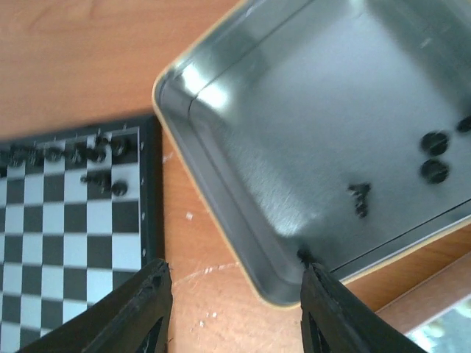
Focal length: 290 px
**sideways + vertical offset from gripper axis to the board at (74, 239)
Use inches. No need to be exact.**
left 6 in, then down 5 in

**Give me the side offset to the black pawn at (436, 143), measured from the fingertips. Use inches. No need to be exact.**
right 5 in

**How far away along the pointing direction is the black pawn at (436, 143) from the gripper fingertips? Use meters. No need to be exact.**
approx. 0.10 m

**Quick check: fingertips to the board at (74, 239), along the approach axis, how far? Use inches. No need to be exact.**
approx. 6 in

